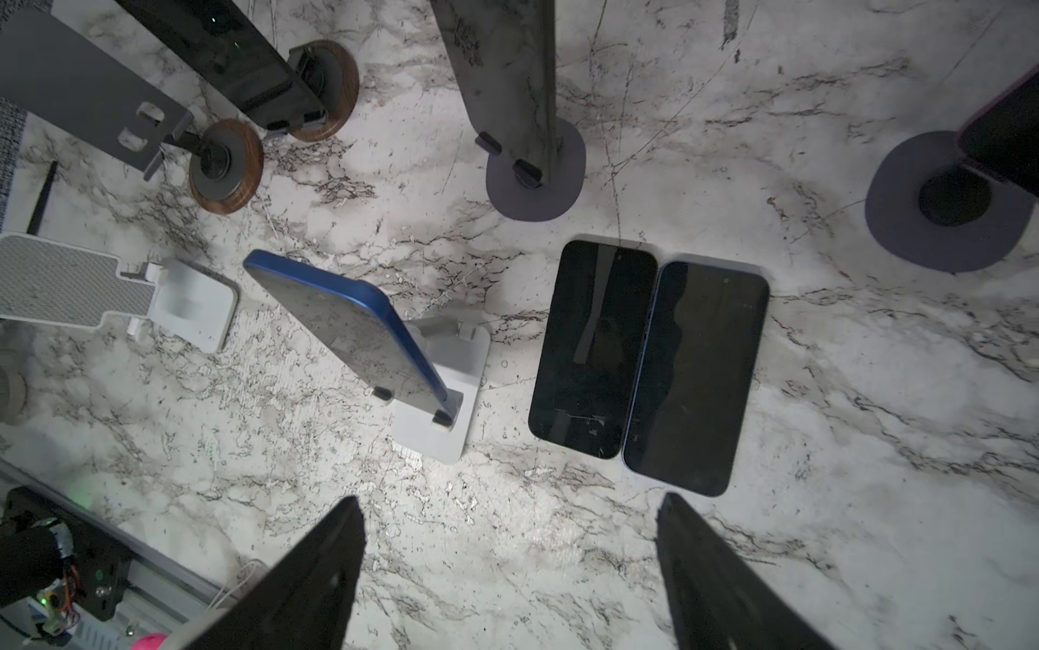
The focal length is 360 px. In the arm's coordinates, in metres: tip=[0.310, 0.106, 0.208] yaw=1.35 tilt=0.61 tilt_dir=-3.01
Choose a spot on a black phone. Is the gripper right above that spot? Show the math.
Black phone: at (604, 278)
Spot straight below the gripper: (559, 408)
Offset right in the image ≈ 0.035 m
Offset up in the image ≈ 0.091 m
Image right, in the arm's axes = (cos(yaw), sin(yaw)) = (cos(1.35), sin(1.35)) = (0.219, 0.976)
Image up, in the arm's axes = (-sin(yaw), cos(yaw)) = (-0.976, 0.219)
Move = offset right × image right + offset up × image up = 0.035 × (0.219, 0.976) + 0.091 × (-0.976, 0.219) = (-0.081, 0.054) m
New position = tip + move = (0.310, 0.106) + (-0.081, 0.054) = (0.229, 0.160) m
Length of the move = √((-0.081)² + 0.054²) = 0.097 m
Lined up (within 0.02 m)? 0.097 ≥ 0.02, so no
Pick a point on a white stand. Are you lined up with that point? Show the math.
White stand: at (441, 443)
Spot straight below the gripper: (559, 408)
Offset right in the image ≈ -0.095 m
Offset up in the image ≈ -0.029 m
Image right, in the arm's axes = (cos(yaw), sin(yaw)) = (cos(1.35), sin(1.35)) = (0.219, 0.976)
Image up, in the arm's axes = (-sin(yaw), cos(yaw)) = (-0.976, 0.219)
Move = offset right × image right + offset up × image up = -0.095 × (0.219, 0.976) + (-0.029) × (-0.976, 0.219) = (0.007, -0.099) m
New position = tip + move = (0.310, 0.106) + (0.007, -0.099) = (0.317, 0.007) m
Length of the move = √(0.007² + (-0.099)²) = 0.099 m
Lined up (within 0.02 m)? 0.099 ≥ 0.02, so no
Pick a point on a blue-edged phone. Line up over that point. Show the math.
Blue-edged phone: at (344, 310)
Spot straight below the gripper: (559, 408)
Offset right in the image ≈ -0.071 m
Offset up in the image ≈ 0.057 m
Image right, in the arm's axes = (cos(yaw), sin(yaw)) = (cos(1.35), sin(1.35)) = (0.219, 0.976)
Image up, in the arm's axes = (-sin(yaw), cos(yaw)) = (-0.976, 0.219)
Move = offset right × image right + offset up × image up = -0.071 × (0.219, 0.976) + 0.057 × (-0.976, 0.219) = (-0.071, -0.057) m
New position = tip + move = (0.310, 0.106) + (-0.071, -0.057) = (0.239, 0.049) m
Length of the move = √((-0.071)² + (-0.057)²) = 0.091 m
Lined up already (within 0.02 m)? 0.091 ≥ 0.02, so no
